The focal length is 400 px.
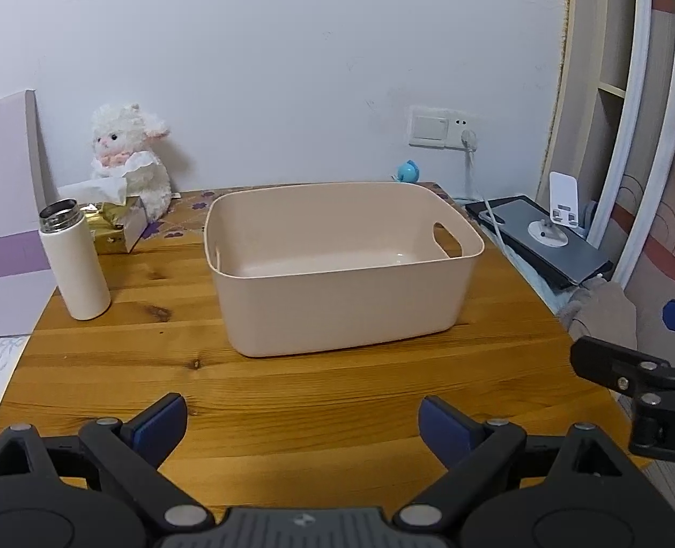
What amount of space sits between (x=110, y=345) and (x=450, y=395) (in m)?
0.40

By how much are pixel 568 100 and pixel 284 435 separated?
1.00m

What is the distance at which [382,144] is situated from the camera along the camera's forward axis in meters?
0.84

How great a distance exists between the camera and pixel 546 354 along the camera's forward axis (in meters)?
0.46

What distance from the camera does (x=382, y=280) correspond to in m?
0.38

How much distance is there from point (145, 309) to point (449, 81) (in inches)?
29.48

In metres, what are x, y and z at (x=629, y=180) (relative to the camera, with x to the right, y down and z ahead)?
(0.677, -0.229, 0.726)

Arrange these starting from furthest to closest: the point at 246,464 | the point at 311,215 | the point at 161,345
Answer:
1. the point at 311,215
2. the point at 161,345
3. the point at 246,464

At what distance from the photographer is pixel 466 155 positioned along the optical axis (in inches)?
35.25

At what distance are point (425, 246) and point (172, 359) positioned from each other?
0.37 meters

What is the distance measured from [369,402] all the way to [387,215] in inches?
11.41

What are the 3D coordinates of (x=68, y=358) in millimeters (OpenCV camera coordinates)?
(-329, 99, 402)

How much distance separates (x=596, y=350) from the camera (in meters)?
0.15

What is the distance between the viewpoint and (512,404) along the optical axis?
394mm

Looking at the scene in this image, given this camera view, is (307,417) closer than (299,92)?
Yes

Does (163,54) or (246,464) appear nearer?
(246,464)

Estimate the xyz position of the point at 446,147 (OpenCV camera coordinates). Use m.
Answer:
(0.254, -0.293, 0.869)

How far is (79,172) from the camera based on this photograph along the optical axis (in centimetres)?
71.7

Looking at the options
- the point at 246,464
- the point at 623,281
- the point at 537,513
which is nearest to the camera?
the point at 537,513

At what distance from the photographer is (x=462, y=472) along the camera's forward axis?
0.07 meters

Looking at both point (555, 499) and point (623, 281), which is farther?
point (623, 281)

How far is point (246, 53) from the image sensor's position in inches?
26.56

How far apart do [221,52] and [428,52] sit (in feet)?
1.38
